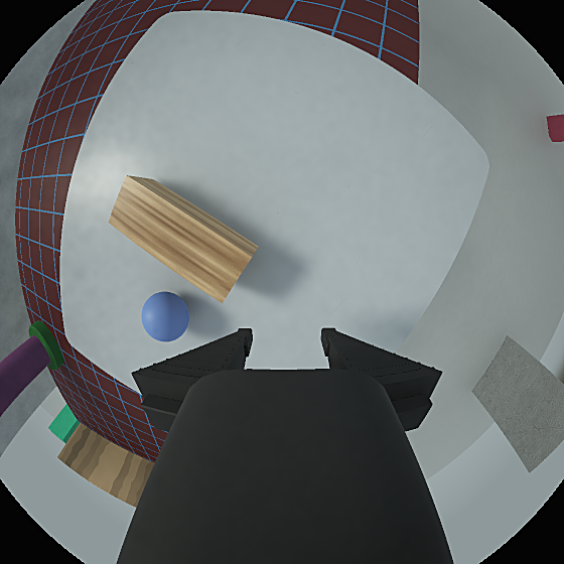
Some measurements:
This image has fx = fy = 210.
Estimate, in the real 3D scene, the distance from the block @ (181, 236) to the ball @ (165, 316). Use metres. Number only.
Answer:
0.059
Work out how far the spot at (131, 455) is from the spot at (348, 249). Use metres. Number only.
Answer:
0.663
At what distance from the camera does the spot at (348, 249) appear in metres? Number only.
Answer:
0.153
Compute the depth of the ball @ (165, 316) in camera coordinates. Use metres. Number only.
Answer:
0.134
